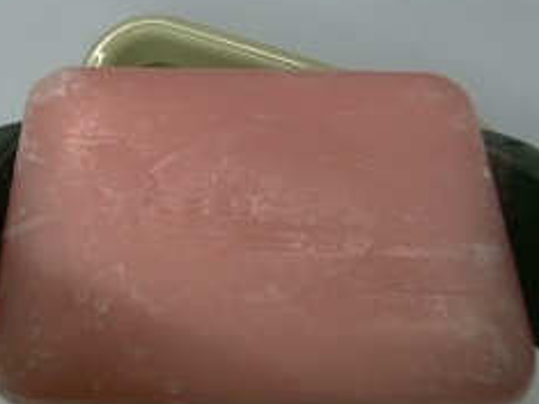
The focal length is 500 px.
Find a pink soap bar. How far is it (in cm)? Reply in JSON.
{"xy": [258, 258], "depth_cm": 6.7}
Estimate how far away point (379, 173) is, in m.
0.072
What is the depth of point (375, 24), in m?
0.179
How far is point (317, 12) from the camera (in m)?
0.184
